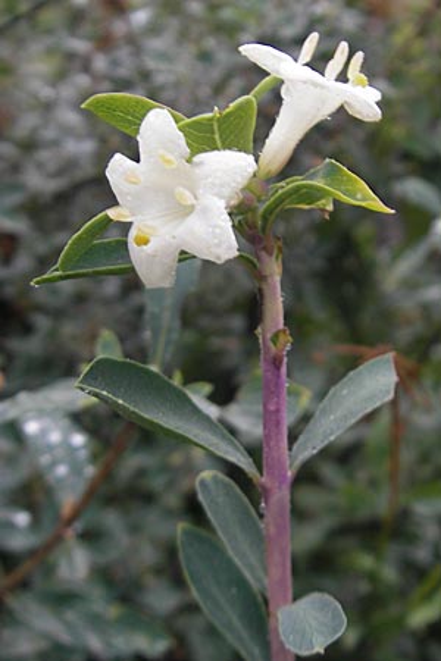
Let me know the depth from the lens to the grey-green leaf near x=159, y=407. ~0.207 metres
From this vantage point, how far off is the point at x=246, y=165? ~0.193 metres
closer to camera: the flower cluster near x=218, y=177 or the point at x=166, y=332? the flower cluster near x=218, y=177
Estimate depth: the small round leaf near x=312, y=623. ~0.202 metres
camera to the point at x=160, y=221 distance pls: ~0.202 metres
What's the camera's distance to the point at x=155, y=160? ~0.196 metres
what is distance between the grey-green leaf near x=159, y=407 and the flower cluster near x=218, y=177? ~0.036 metres
